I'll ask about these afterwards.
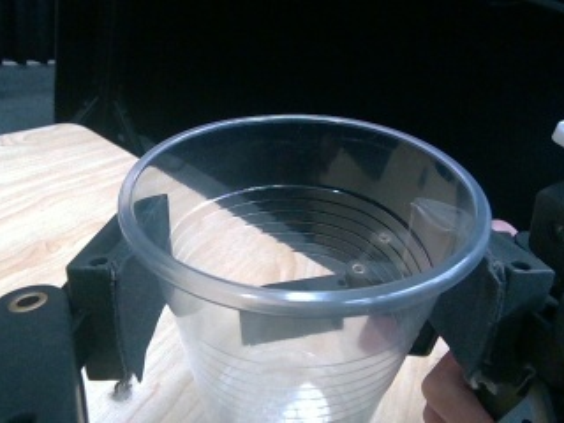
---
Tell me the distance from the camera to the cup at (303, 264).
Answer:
14.3 centimetres
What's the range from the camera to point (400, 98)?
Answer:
84.5 centimetres
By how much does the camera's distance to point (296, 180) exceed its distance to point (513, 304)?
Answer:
5.7 centimetres
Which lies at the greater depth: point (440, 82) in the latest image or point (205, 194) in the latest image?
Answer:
Point (440, 82) in the latest image
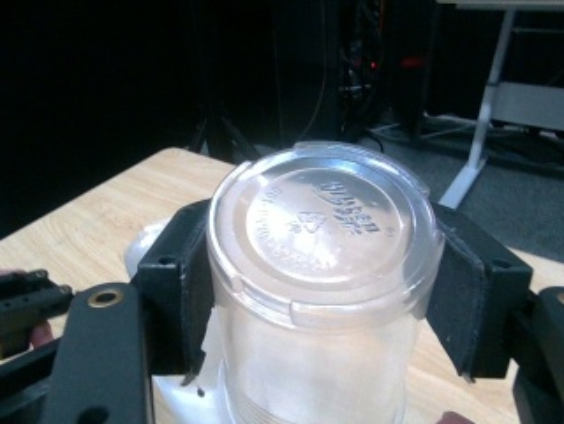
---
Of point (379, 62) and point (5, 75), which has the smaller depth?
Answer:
Point (5, 75)
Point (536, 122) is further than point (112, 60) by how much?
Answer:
30.9 centimetres
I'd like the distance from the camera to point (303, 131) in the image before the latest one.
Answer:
12.5 centimetres
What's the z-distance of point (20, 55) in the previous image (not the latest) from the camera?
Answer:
199.2 centimetres
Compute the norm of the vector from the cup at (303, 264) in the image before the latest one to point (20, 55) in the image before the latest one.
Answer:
251.0 centimetres
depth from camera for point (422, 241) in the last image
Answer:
7.9 centimetres
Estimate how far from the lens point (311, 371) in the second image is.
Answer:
7.7 centimetres
